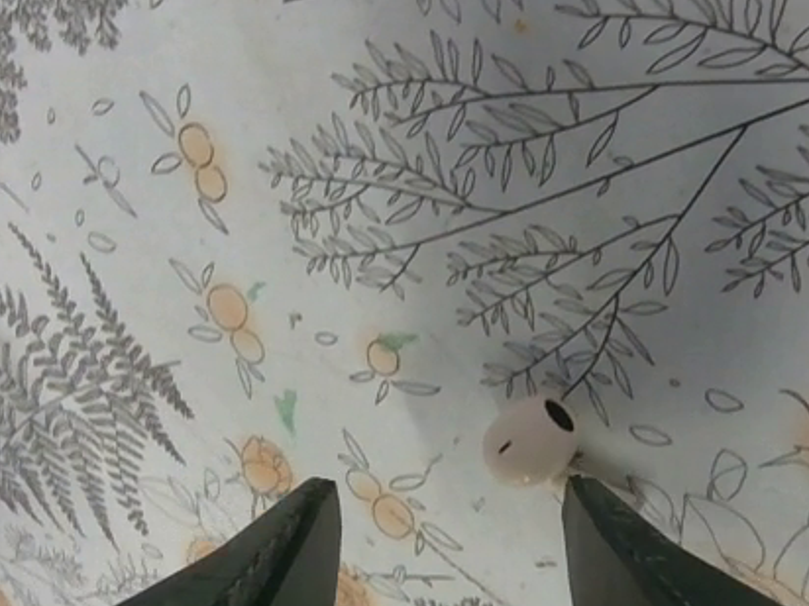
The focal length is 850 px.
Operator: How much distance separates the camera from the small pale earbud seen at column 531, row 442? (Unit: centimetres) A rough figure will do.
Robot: 16 cm
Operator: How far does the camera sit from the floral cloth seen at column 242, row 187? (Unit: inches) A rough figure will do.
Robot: 7 in
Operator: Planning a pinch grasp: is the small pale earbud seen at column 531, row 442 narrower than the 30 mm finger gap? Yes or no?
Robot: Yes
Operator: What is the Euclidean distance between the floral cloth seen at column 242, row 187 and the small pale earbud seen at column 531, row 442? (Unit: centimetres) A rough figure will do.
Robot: 8 cm
